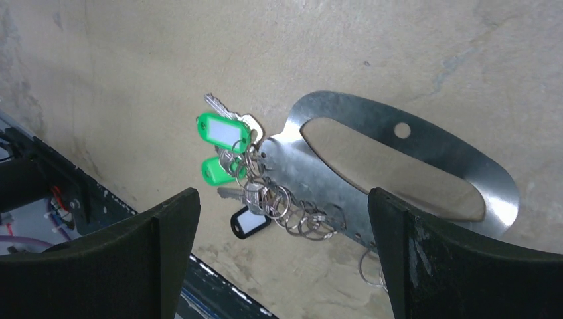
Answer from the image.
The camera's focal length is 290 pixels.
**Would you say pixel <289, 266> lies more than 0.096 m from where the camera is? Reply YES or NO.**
YES

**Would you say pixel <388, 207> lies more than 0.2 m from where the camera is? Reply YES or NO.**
NO

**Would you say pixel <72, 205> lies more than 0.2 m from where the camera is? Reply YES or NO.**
YES

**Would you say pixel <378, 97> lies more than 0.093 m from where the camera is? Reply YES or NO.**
YES

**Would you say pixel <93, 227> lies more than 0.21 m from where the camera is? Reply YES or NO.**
YES

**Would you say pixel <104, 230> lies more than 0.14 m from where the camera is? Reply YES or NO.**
NO

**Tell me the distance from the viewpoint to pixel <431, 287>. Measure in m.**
0.086

